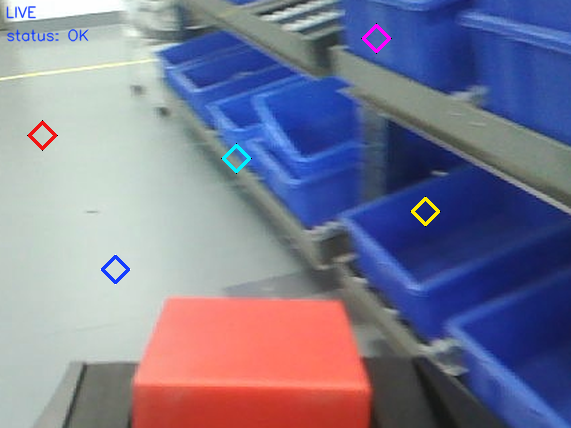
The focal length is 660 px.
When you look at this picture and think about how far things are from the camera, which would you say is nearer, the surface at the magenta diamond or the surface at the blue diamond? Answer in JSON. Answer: {"estimate": "surface at the magenta diamond"}
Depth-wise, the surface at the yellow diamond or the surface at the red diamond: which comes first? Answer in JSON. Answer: {"estimate": "surface at the yellow diamond"}
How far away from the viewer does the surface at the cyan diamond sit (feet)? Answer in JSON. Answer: {"estimate_ft": 7.0}
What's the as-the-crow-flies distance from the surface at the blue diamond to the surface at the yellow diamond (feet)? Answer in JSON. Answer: {"estimate_ft": 3.2}
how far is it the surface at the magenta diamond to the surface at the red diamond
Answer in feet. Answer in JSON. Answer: {"estimate_ft": 7.4}
